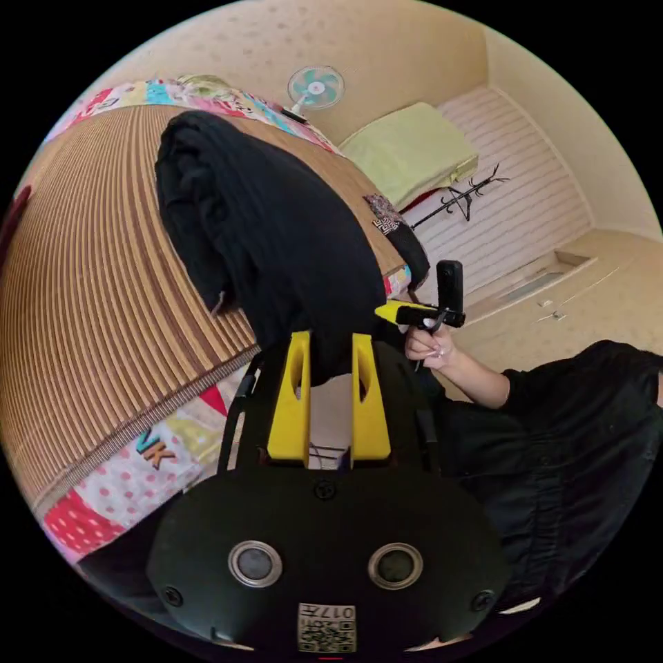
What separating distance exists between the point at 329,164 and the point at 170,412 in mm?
993

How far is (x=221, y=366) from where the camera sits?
166 millimetres

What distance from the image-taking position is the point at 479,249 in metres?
1.806

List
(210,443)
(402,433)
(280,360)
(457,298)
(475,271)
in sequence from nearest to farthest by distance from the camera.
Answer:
1. (402,433)
2. (280,360)
3. (210,443)
4. (457,298)
5. (475,271)

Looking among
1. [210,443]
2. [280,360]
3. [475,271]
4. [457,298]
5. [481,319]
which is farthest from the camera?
[475,271]

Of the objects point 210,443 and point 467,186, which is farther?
point 467,186

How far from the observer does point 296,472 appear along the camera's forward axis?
1.95 inches

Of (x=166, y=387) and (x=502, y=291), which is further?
(x=502, y=291)

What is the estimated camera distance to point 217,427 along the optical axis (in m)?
0.156

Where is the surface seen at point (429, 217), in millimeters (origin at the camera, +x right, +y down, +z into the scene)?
(1025, -1326, 1757)

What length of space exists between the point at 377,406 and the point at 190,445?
0.559 ft

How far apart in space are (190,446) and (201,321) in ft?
0.388

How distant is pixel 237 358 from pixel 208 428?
75 mm

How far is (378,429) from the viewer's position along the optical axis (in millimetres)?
69

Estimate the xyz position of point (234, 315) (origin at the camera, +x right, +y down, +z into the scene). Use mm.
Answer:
(-108, -25, 191)

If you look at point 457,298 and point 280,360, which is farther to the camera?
point 457,298

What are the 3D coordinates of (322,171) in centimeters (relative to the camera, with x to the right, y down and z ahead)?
(-4.9, -62.7, 57.3)

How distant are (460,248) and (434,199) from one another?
66.6cm

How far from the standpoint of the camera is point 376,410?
3.01 inches

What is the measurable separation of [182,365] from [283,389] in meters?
0.123

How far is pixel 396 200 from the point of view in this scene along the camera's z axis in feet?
5.229

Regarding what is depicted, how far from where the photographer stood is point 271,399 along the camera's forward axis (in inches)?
3.11

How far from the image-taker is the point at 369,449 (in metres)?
0.062
